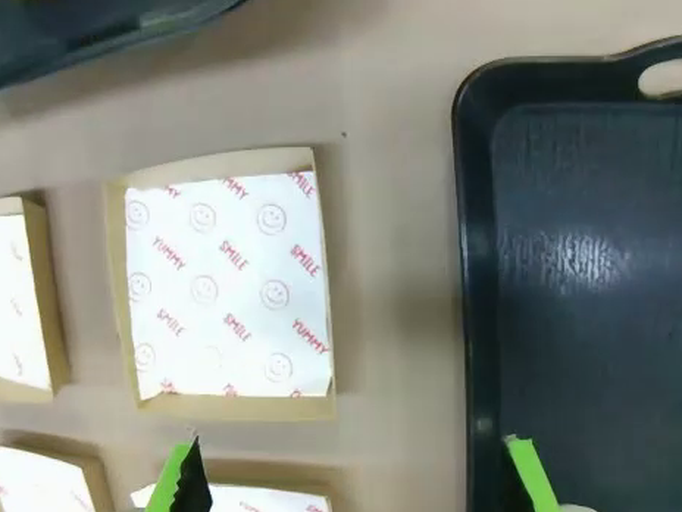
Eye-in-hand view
Where in the image can you see a black tray?
Answer: (648, 309)
Give the pixel coordinates of any paper-lined boxes.
Answer: (228, 281)
Estimate the camera's range to pixel (525, 209). Answer in cm.
Answer: 26.9 centimeters
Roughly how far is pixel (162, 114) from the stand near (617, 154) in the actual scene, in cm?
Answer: not found
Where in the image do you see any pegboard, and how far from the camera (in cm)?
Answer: can't see any pegboard
